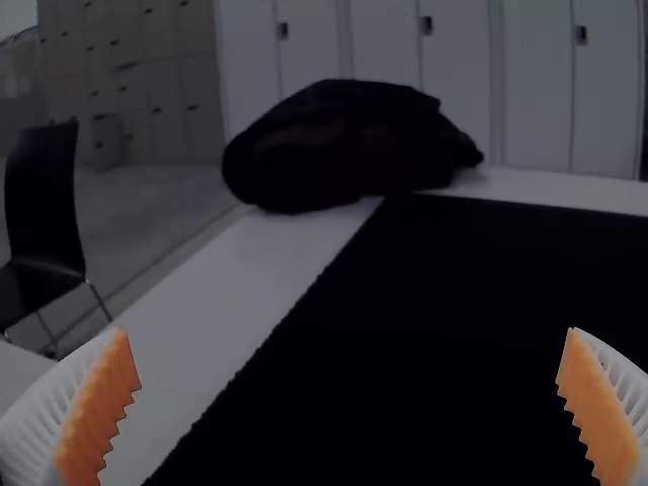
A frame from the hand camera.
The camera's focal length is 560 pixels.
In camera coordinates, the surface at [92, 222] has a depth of 315.4 cm.
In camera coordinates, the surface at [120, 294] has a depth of 224.4 cm.
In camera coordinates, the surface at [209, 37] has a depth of 371.3 cm.
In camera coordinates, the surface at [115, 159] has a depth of 438.2 cm.
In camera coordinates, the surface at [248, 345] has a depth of 54.3 cm.
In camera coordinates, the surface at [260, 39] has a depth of 357.7 cm.
